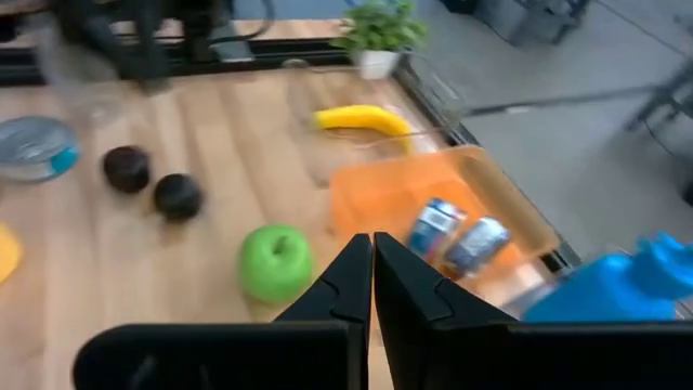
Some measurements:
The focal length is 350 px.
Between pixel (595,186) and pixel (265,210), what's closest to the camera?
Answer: pixel (265,210)
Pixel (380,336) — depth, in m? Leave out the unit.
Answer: 0.39
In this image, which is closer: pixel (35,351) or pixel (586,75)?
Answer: pixel (35,351)
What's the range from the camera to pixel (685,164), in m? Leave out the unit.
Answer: 2.35
